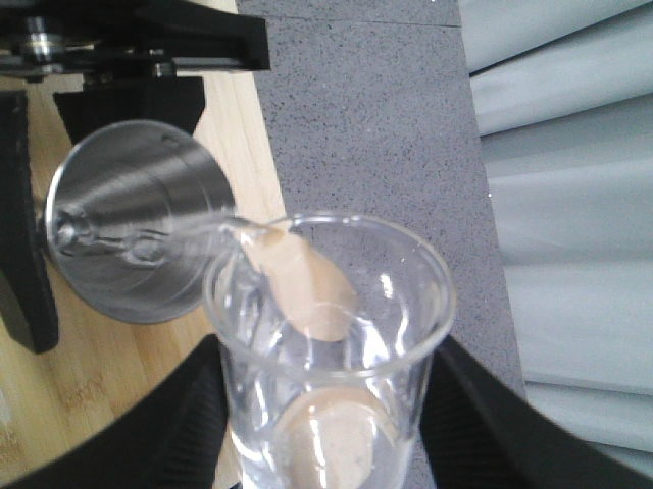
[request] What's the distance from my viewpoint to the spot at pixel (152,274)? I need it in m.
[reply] about 0.125 m
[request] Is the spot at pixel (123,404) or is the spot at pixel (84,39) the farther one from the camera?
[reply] the spot at pixel (123,404)
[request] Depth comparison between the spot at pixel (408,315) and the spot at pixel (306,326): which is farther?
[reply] the spot at pixel (408,315)
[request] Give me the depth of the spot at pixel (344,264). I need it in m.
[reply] about 0.212 m
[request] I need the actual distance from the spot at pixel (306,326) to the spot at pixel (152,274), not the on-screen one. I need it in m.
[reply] about 0.041 m
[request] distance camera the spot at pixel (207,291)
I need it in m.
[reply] about 0.111 m
